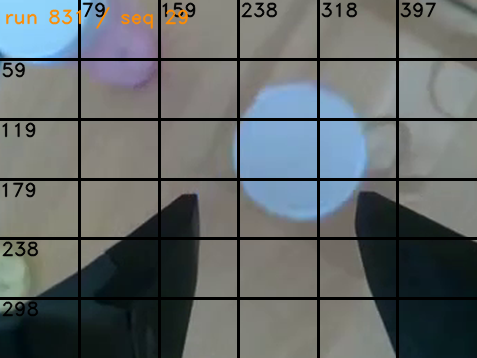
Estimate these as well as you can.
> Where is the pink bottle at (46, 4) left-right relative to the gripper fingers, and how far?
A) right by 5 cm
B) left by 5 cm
B
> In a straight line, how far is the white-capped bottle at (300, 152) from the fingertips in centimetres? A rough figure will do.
3 cm
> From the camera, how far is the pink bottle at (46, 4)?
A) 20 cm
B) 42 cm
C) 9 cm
C
